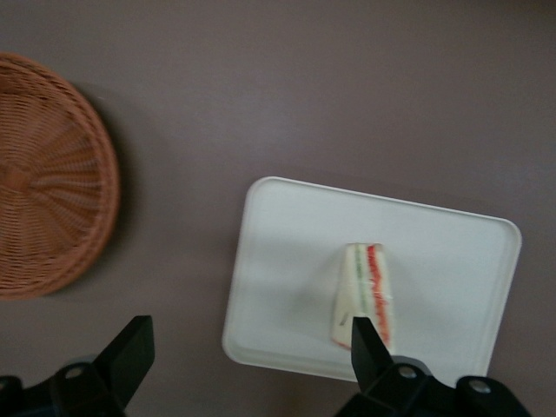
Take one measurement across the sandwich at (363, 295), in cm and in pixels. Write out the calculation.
Physical span: about 7.5 cm
Edge pixels: (335, 295), (390, 295)
Span in the image = 390 - 335 = 55 px
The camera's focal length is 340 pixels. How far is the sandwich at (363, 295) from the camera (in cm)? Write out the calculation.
Depth = focal length * physical span / span in the image = 340 * 7.5 / 55 = 46.4 cm
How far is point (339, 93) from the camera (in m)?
0.439
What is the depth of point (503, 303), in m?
0.473
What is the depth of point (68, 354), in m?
0.474
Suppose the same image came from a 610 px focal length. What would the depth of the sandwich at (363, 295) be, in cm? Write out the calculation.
Depth = focal length * physical span / span in the image = 610 * 7.5 / 55 = 83.2 cm
